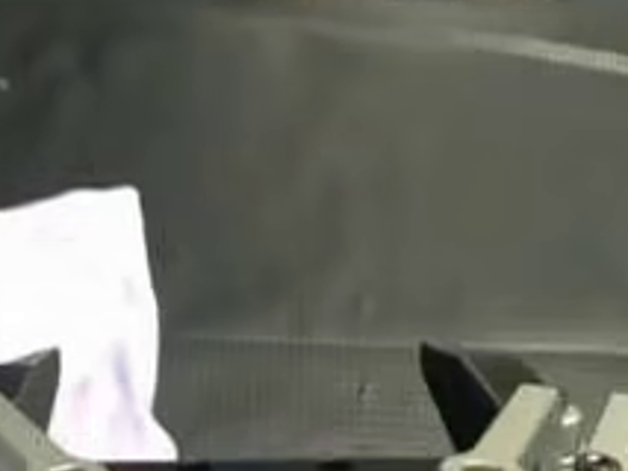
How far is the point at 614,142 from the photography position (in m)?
0.335

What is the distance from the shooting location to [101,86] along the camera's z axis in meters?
0.347

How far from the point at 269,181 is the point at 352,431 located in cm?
9.3

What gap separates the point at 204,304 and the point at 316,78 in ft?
0.356

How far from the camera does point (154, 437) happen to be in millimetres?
254

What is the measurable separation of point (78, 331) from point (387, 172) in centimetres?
11.3

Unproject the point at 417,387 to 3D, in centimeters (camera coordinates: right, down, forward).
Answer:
(2.6, 4.0, 27.0)

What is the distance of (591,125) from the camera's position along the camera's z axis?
0.340m

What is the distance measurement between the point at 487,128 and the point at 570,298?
0.239 feet

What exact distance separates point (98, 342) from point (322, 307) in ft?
0.213

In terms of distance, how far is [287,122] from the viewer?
337mm

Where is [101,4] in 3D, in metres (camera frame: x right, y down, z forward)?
(-0.086, -0.094, 0.381)

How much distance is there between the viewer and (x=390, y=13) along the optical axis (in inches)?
15.01

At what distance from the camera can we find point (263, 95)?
0.346 m

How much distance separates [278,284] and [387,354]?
0.038 meters

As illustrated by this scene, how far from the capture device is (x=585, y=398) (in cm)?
27.0

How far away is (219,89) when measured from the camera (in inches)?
13.65

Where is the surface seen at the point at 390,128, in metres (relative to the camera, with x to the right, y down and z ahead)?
(0.025, -0.037, 0.336)
